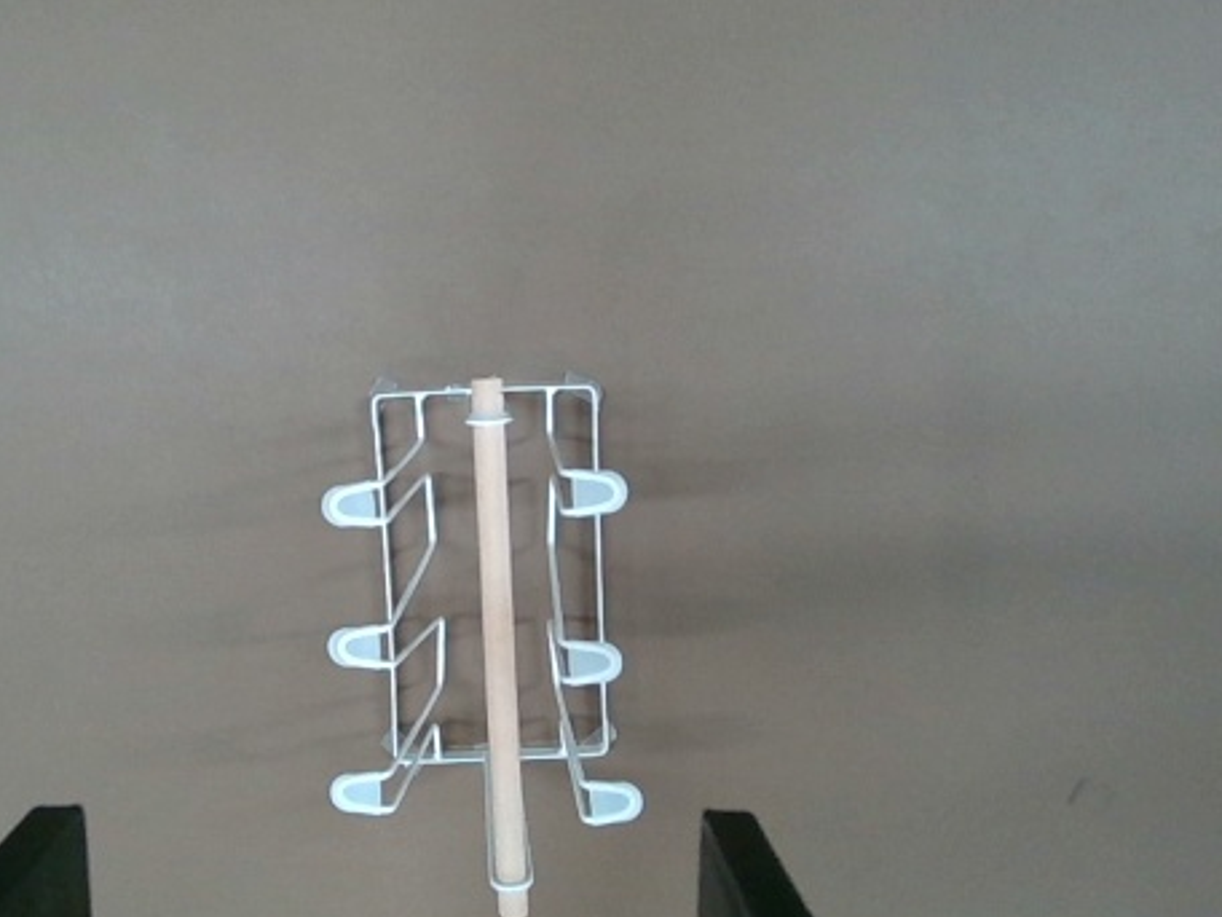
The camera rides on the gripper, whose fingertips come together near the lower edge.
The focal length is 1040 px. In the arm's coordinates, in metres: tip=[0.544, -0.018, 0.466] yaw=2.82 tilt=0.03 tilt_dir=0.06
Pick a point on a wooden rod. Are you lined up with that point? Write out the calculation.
Wooden rod: pixel (489, 422)
Going straight down, the gripper lands at: (462, 507)
Error right in the picture ≈ 0.016 m
Error up in the picture ≈ 0.058 m
Picture right, in the arm's axes = (cos(yaw), sin(yaw)) = (cos(2.82), sin(2.82)) = (-0.949, 0.316)
Picture up, in the arm's axes = (-sin(yaw), cos(yaw)) = (-0.316, -0.949)
Move = error right × picture right + error up × picture up = 0.016 × (-0.949, 0.316) + 0.058 × (-0.316, -0.949) = (-0.034, -0.050) m
Target = tip + move = (0.544, -0.018) + (-0.034, -0.050) = (0.510, -0.068) m
Distance to move = √((-0.034)² + (-0.050)²) = 0.060 m
Lined up (within 0.02 m)? 0.060 ≥ 0.02, so no
